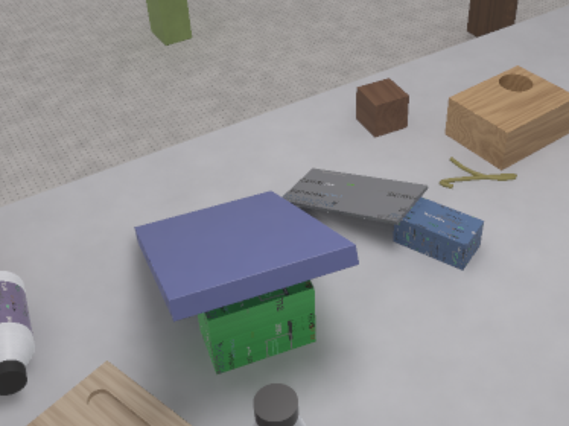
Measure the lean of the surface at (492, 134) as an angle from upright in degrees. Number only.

1

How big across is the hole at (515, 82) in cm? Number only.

4

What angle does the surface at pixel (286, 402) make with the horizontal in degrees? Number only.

0

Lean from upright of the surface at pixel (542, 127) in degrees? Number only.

0

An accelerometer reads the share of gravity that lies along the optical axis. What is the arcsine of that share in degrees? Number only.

41

